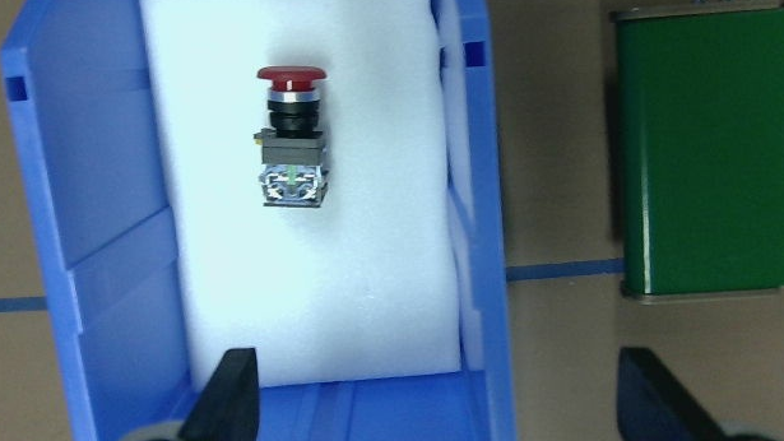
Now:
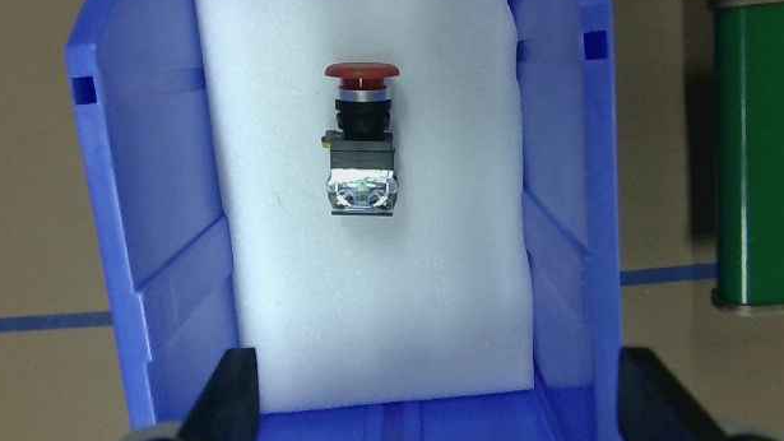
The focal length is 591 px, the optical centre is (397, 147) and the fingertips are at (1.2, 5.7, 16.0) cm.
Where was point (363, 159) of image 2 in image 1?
[292, 155]
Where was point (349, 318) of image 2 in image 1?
[286, 302]
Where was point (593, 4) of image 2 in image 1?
[471, 18]
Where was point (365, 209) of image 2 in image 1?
[294, 201]
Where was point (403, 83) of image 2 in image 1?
[334, 85]
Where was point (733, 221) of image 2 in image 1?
[636, 217]
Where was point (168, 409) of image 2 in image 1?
[101, 379]
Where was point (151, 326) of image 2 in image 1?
[81, 302]
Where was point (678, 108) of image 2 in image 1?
[596, 113]
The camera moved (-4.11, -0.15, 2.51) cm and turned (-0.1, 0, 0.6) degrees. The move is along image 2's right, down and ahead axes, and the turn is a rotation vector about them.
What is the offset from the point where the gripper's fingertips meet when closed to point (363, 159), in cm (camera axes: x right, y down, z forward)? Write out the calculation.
Match in image 1: (292, 155)
Lens distortion: small
Without the rotation = (292, 155) rotated by (0.1, 0, -0.6) degrees = (292, 155)
Disparity in x = 292 - 363 = -71 px
Pixels from centre = 292 - 397 = -105 px
Depth = (focal length * move right - pixels from centre * move ahead) / disparity = (591 * (-4.11) - (-105) * 2.51) / (-71) = (-2429.01 - (-263.55)) / (-71) = -2165.46 / (-71) = 30.5 cm
Right of the camera = (x - centre x) * depth / focal length = (363 - 397) * 30.5 / 591 = -1.8 cm
Down from the camera = (y - centre y) * depth / focal length = (159 - 147) * 30.5 / 591 = 0.6 cm
From the fingertips = (right, down, depth) - fingertips = (-1.8, 0.6, 30.5) - (1.2, 5.7, 16.0) = (-3.0, -5.1, 14.5) cm
Between the fingers? no
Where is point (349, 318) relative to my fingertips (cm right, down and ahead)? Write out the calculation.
Match in image 1: (286, 302)
Lens distortion: small
Without the rotation = (286, 302) rotated by (0.1, 0, -0.6) degrees = (288, 302)
Disparity in x = 288 - 349 = -61 px
Pixels from centre = 288 - 397 = -109 px
Depth = (focal length * move right - pixels from centre * move ahead) / disparity = (591 * (-4.11) - (-109) * 2.51) / (-61) = (-2429.01 - (-273.59)) / (-61) = -2155.42 / (-61) = 35.3 cm
Right of the camera = (x - centre x) * depth / focal length = (349 - 397) * 35.3 / 591 = -2.9 cm
Down from the camera = (y - centre y) * depth / focal length = (318 - 147) * 35.3 / 591 = 10.2 cm
From the fingertips = (right, down, depth) - fingertips = (-2.9, 10.2, 35.3) - (1.2, 5.7, 16.0) = (-4.1, 4.5, 19.3) cm
Between the fingers? no
